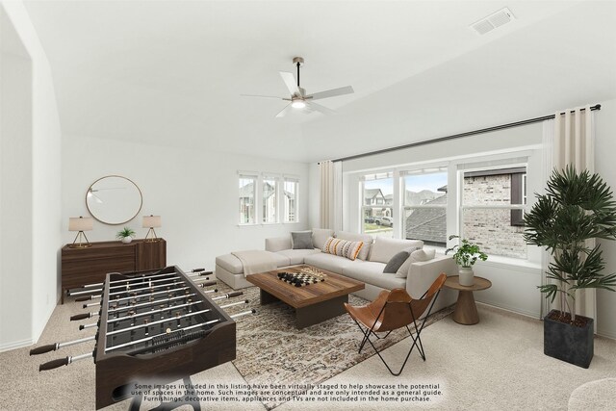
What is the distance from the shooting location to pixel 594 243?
2.94m

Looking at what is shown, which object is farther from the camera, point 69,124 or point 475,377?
point 69,124

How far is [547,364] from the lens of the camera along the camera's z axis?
2438 millimetres

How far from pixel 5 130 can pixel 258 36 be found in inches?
96.2

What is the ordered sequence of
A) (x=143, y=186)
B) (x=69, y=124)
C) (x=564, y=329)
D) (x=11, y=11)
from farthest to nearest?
(x=143, y=186) > (x=69, y=124) > (x=564, y=329) > (x=11, y=11)

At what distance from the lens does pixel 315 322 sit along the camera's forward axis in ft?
10.3

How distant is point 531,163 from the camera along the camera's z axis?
371cm

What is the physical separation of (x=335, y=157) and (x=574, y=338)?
474 cm

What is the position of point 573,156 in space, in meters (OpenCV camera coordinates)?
(2.92, -0.54, 3.06)

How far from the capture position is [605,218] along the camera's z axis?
248 cm

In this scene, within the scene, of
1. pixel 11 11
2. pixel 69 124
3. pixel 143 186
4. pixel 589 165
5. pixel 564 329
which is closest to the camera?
pixel 11 11

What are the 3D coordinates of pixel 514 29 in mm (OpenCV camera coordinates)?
(1888, -1611, 2541)

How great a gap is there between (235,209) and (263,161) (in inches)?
50.2

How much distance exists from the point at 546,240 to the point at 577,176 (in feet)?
2.80

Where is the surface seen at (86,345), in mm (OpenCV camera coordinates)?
(-2143, 1348, 2684)

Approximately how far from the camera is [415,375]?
2277 millimetres

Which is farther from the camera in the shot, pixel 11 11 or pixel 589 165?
pixel 589 165

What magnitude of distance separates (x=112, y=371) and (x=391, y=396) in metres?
1.84

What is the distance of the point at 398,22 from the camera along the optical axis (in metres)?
2.41

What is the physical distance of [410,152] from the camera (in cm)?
482

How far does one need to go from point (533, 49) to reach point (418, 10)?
135cm

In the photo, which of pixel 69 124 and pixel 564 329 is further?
pixel 69 124

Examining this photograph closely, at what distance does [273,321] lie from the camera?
3.22 m
